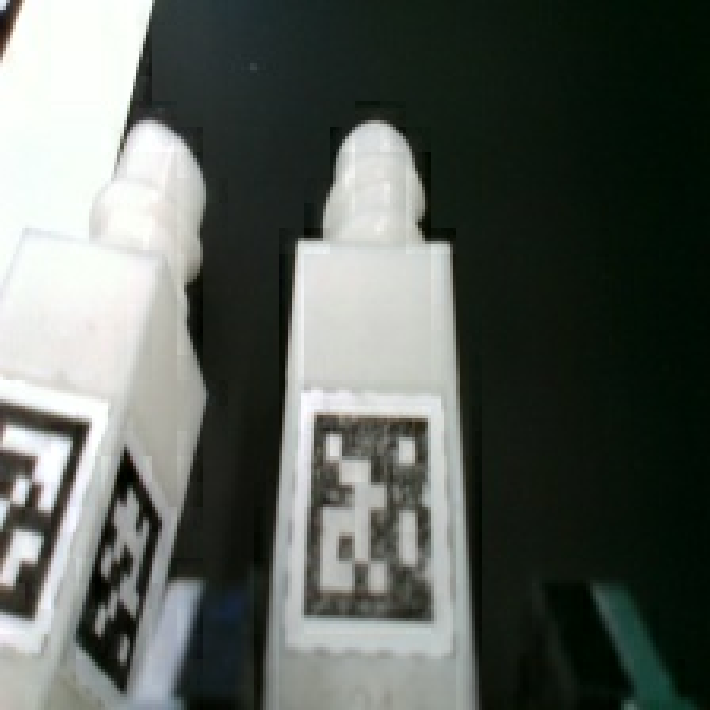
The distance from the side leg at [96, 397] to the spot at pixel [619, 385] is 115 mm.
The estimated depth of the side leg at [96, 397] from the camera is 81 mm.
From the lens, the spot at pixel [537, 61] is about 164 mm away.
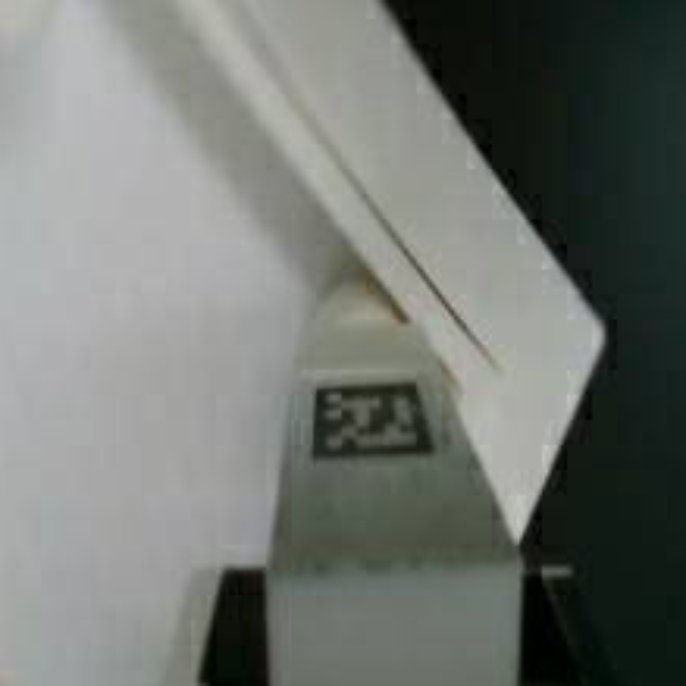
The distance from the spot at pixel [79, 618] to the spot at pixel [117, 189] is 74 mm.
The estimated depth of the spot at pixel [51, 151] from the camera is 133 mm.
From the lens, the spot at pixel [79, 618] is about 151 mm away.
